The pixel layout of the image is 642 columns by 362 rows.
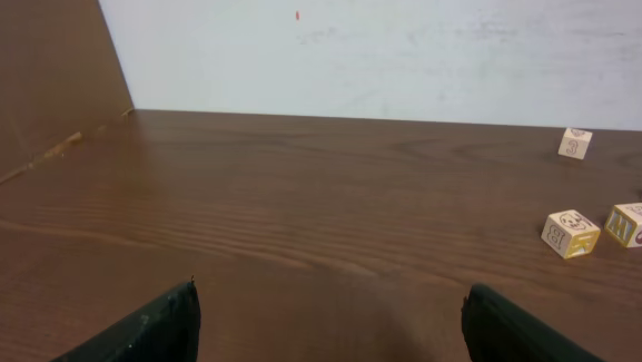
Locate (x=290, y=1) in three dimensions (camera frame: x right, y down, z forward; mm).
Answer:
(-45, -273, 545)

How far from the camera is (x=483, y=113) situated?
562 mm

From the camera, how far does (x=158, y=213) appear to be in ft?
1.39

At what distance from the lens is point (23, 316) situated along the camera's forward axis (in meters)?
0.31

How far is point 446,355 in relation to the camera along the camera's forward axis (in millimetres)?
255

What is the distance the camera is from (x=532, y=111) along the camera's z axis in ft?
1.78

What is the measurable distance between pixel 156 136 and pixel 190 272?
0.35 metres

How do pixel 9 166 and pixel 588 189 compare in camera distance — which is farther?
pixel 9 166

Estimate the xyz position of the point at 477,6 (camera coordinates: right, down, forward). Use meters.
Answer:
(0.218, -0.242, 0.486)

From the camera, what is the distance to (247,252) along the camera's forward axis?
358mm

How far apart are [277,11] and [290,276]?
42.0 centimetres

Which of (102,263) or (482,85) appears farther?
(482,85)

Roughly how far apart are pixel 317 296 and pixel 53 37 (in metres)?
0.57

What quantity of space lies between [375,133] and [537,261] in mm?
309

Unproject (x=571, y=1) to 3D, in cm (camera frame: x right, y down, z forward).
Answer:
(33.0, -23.6, 45.7)

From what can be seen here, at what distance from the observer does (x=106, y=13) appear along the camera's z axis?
632 millimetres

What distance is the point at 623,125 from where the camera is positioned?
1.710ft

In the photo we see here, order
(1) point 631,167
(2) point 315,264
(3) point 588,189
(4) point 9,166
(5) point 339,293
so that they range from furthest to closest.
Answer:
(4) point 9,166
(1) point 631,167
(3) point 588,189
(2) point 315,264
(5) point 339,293

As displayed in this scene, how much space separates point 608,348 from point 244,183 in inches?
15.36

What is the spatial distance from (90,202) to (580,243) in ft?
1.76

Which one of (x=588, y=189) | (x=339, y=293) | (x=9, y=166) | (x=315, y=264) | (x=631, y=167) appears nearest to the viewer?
(x=339, y=293)

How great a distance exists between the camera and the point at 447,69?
54.0 cm

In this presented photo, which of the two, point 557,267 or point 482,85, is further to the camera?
point 482,85
